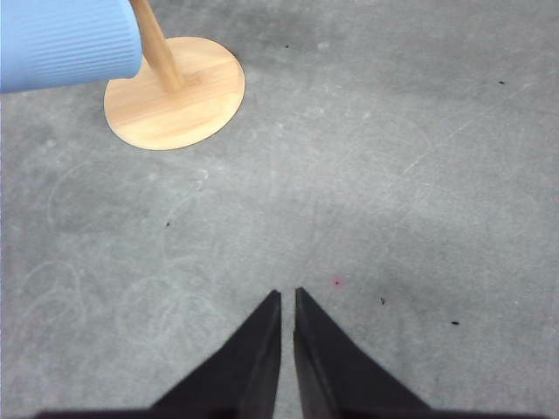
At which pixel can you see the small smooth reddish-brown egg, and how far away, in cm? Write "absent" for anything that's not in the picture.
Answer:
absent
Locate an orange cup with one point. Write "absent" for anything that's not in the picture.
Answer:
absent
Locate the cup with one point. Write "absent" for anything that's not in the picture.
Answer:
65,38
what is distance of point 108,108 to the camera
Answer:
Roughly 41.1 centimeters.
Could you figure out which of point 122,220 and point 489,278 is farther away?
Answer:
Point 122,220.
